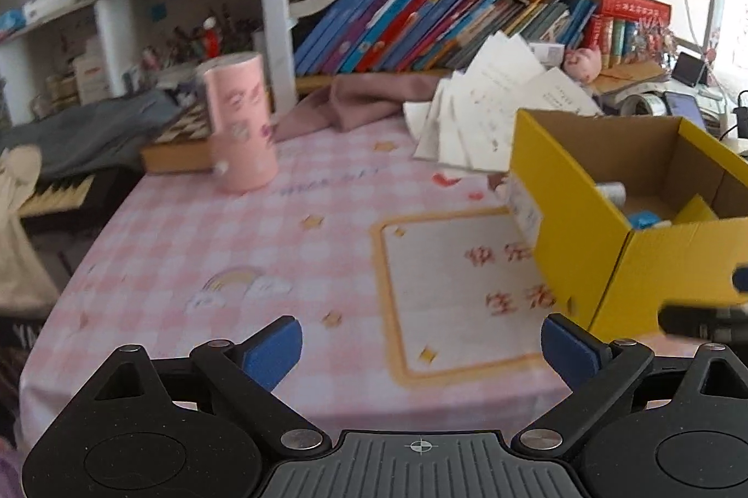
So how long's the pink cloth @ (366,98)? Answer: Along its longest axis, the pink cloth @ (366,98) measures 26.0 cm.
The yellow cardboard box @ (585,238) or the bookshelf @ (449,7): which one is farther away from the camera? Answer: Of the yellow cardboard box @ (585,238) and the bookshelf @ (449,7), the more distant from the viewpoint is the bookshelf.
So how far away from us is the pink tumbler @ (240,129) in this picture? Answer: The pink tumbler @ (240,129) lies at roughly 44.0 cm from the camera.
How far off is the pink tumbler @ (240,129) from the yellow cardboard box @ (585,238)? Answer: The Euclidean distance from the yellow cardboard box @ (585,238) to the pink tumbler @ (240,129) measures 38.8 cm.
